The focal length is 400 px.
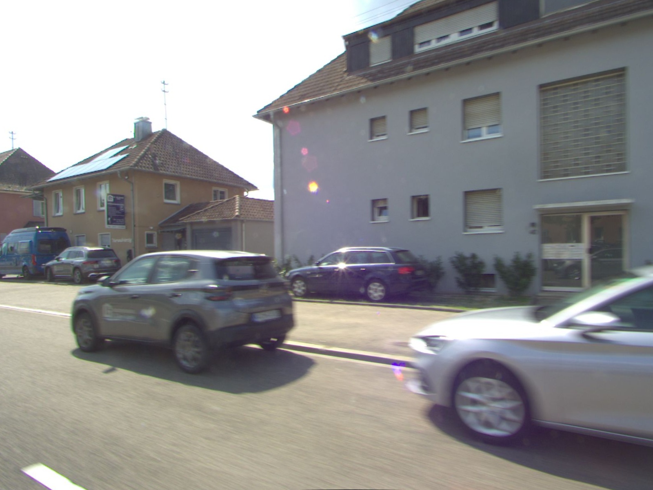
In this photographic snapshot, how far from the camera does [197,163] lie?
26.2m

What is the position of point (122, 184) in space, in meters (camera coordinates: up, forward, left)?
(3.25, 23.15, 11.39)

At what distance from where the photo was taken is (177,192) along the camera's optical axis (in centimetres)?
2447

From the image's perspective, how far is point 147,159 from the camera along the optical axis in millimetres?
22771

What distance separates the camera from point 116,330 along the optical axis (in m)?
6.23

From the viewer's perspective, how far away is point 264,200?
2327cm

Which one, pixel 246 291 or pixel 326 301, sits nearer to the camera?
pixel 246 291

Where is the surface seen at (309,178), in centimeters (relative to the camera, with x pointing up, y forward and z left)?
(247, 1562, 65)

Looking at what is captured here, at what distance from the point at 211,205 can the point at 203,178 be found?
8.68ft

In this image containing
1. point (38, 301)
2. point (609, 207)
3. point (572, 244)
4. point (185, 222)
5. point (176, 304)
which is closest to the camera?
point (176, 304)

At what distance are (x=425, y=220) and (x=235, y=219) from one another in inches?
388

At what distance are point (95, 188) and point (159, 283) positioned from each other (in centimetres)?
2235

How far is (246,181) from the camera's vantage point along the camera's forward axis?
28.7 meters

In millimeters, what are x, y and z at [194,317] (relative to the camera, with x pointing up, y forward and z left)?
(-910, 5278, 1702)

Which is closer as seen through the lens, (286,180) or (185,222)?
(286,180)

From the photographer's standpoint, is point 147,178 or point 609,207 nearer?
point 609,207

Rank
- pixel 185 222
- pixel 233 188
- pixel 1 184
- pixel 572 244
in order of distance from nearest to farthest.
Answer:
pixel 572 244, pixel 185 222, pixel 233 188, pixel 1 184

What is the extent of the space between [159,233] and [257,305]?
64.8 ft

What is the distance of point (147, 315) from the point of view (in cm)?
580

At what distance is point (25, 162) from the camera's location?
38.4 m

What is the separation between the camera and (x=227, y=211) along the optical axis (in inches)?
789

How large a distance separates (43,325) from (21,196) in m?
35.0

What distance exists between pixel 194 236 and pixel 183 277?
16120mm
